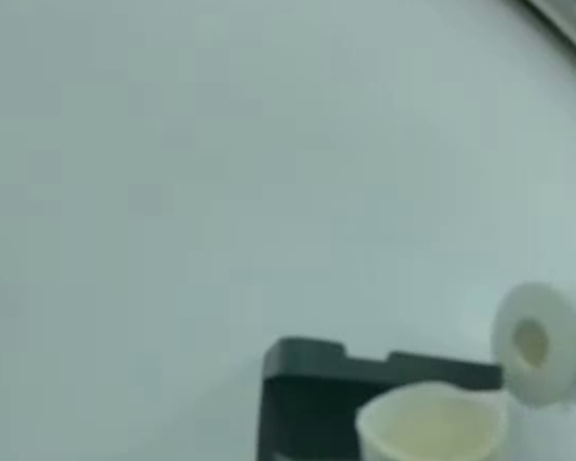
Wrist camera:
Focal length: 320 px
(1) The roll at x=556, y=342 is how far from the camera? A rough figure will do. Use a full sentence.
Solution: The distance from the camera to the roll at x=556, y=342 is 15 centimetres.
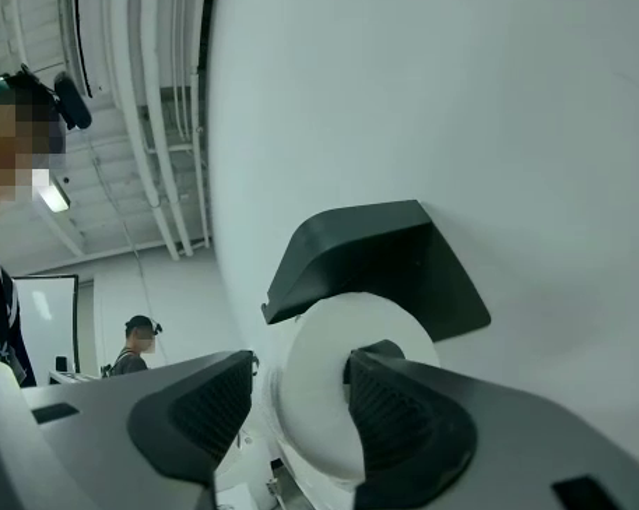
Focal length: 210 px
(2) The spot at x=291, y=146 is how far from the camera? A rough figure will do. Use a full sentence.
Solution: The distance from the camera to the spot at x=291, y=146 is 28 centimetres.
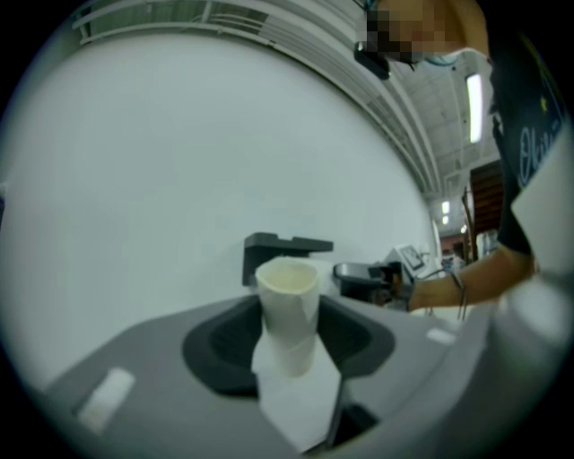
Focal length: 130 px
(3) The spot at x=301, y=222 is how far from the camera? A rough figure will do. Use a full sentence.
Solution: The distance from the camera to the spot at x=301, y=222 is 35 centimetres.
